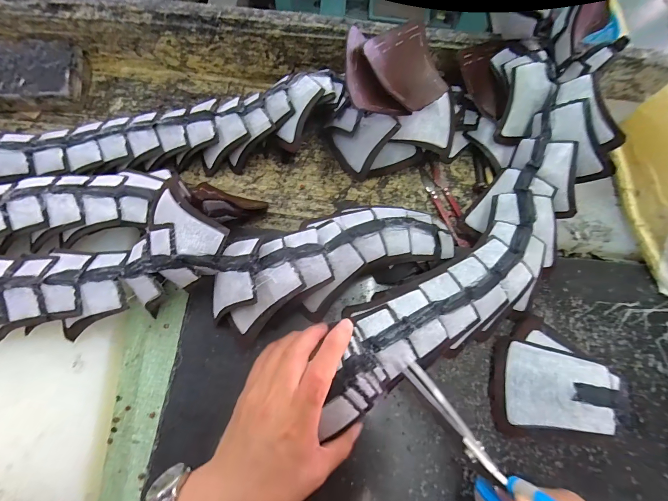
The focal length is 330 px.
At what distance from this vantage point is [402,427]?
27.6 cm

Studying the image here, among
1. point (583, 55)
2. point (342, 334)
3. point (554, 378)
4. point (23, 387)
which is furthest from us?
point (583, 55)

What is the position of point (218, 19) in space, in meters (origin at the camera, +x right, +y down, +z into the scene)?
(-0.127, -0.255, 0.363)

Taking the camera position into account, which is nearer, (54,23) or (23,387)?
(23,387)

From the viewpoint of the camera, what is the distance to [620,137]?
28.7 cm

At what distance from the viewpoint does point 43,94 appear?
0.38 m

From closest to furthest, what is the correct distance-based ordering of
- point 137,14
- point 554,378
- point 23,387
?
point 554,378 → point 23,387 → point 137,14

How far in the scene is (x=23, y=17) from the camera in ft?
1.22

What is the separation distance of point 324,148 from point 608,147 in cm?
28.1

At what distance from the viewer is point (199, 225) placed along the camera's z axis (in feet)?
0.83

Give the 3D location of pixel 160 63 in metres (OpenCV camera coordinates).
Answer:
(-0.219, -0.236, 0.415)

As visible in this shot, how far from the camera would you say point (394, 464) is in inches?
10.52

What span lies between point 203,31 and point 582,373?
493 mm

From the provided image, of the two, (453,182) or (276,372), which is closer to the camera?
(276,372)

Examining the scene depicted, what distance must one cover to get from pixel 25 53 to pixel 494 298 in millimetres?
567

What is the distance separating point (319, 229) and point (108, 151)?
0.25 m

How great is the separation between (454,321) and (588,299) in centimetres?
15.4

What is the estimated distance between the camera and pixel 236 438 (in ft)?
0.72

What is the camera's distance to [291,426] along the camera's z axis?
210 mm

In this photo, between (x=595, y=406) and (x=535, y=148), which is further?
(x=535, y=148)

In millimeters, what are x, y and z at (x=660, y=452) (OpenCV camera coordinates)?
(276, 170, 278)

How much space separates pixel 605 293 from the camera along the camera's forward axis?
1.047 ft

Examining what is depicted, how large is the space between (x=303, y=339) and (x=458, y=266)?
0.15 metres
